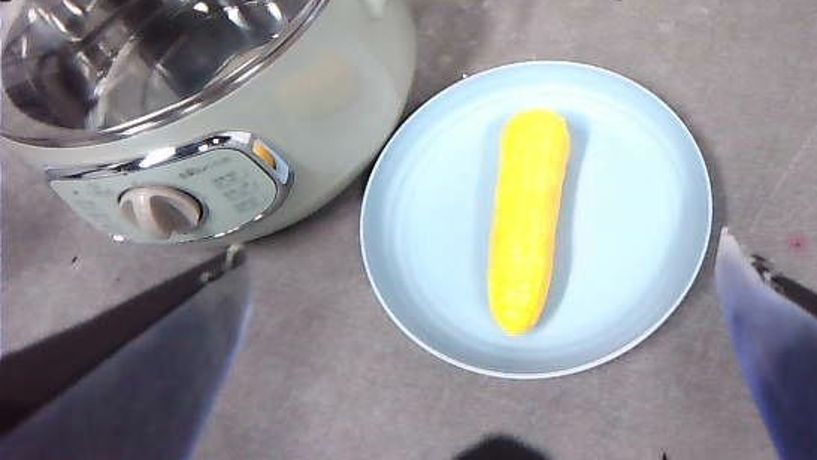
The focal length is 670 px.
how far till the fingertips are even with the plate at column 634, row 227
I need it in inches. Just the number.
8.9
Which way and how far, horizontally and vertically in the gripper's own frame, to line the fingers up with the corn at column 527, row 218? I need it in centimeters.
right: 2.1, then down: 10.2
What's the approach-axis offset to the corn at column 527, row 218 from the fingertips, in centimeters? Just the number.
20.9
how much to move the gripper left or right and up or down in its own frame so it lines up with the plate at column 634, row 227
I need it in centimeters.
right: 8.4, then down: 11.8
